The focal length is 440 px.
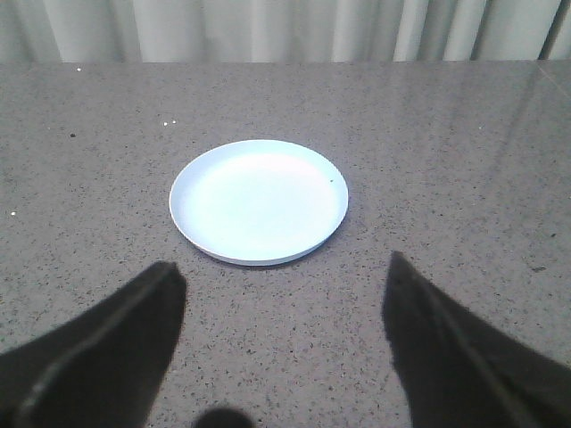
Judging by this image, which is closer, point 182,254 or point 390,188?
point 182,254

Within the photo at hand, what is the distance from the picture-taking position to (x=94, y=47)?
0.712 metres

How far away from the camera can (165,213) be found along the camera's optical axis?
0.459 meters

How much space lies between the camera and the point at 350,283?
15.55 inches

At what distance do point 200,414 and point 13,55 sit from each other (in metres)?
0.682

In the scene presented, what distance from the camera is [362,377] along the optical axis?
33.0 centimetres

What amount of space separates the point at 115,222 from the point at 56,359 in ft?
1.322

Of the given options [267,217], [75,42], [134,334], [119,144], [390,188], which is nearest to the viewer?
[134,334]

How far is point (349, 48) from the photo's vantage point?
717 millimetres

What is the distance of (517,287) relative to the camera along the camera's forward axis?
1.274 feet

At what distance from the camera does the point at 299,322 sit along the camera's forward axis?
365mm

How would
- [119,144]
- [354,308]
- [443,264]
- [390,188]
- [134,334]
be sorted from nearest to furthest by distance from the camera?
[134,334], [354,308], [443,264], [390,188], [119,144]

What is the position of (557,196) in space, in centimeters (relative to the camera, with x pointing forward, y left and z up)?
(47.9, -29.4, -0.3)

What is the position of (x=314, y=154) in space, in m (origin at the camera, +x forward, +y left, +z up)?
(0.502, -0.032, 0.046)

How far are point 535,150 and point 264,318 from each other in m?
0.404

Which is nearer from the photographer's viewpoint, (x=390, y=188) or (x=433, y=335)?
(x=433, y=335)

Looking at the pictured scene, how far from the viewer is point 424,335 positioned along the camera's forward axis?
0.306 ft

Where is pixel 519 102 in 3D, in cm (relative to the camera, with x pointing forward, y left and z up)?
(62.9, -33.3, 13.0)

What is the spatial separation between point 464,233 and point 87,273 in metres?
0.361

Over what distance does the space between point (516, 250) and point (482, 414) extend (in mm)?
396

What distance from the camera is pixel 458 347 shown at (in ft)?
0.264

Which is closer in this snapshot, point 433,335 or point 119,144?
point 433,335

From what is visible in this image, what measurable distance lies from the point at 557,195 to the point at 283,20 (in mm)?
458
